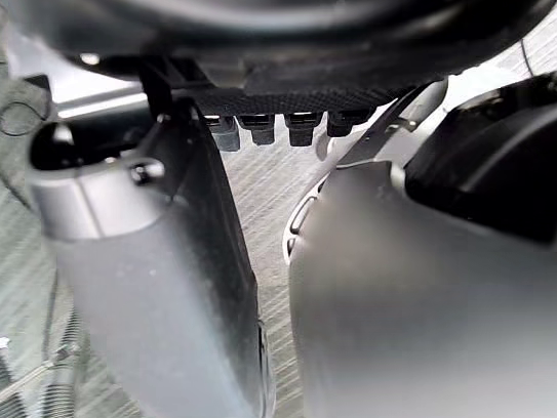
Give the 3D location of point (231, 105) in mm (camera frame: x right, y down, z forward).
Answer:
(-11, -25, 74)

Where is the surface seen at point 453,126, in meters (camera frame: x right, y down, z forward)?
(0.046, -0.022, 0.081)

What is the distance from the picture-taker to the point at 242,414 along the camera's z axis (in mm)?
61

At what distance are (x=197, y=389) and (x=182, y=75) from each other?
0.183ft

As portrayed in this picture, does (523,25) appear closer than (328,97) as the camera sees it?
Yes

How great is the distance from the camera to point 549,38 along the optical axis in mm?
514

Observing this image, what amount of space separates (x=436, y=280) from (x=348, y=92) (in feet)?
0.16

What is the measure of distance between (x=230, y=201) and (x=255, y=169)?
57.0 centimetres

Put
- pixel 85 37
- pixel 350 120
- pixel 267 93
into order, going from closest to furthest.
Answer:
pixel 85 37 < pixel 267 93 < pixel 350 120

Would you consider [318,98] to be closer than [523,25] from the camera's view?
No

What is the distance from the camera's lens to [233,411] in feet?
0.20

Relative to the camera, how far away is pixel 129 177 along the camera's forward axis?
0.04 meters

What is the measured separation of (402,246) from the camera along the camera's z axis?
0.207 feet

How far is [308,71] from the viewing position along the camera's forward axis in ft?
0.16

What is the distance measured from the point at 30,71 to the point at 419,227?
0.07 metres

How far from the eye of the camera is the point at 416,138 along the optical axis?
11.4 centimetres

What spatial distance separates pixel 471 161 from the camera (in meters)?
0.07

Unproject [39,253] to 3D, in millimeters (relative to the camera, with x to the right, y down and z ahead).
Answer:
(-571, 107, 733)

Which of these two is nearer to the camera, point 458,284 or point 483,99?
point 458,284

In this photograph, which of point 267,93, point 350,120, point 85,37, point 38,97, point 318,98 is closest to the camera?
point 85,37

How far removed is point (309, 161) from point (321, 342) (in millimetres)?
567

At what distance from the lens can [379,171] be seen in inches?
4.02
